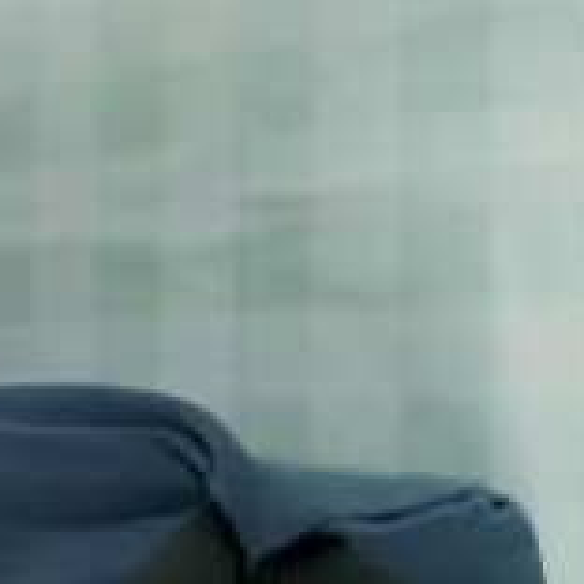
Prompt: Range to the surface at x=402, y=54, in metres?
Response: About 0.386m.

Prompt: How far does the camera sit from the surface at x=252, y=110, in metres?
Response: Around 0.412m.

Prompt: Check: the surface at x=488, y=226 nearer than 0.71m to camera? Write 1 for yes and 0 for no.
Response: 1

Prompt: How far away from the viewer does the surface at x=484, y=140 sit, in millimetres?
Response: Roughly 371mm.

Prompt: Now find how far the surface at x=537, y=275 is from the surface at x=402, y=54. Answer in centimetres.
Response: Somewhere around 11.4cm.

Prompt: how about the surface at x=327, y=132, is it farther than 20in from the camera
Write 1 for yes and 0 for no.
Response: 0

